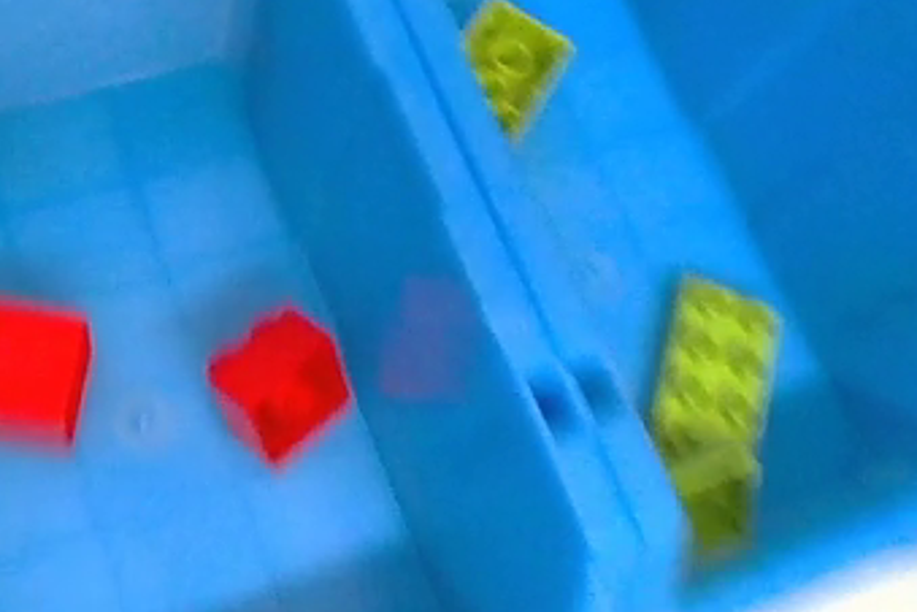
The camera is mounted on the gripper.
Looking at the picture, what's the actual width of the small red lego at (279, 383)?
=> A grasp on the small red lego at (279, 383) requires a jaw opening of about 3.6 cm.
